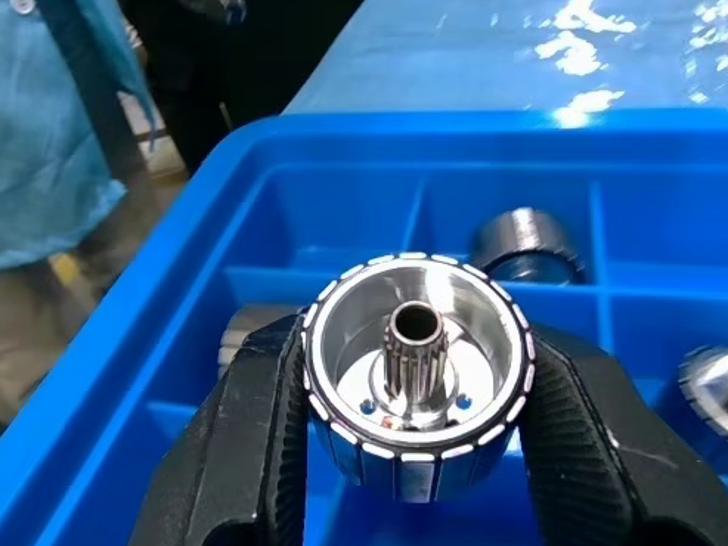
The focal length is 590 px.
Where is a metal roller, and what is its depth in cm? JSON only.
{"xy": [418, 346], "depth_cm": 7.7}
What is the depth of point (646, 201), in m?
0.173
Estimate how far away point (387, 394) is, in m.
0.083
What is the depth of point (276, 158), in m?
0.195
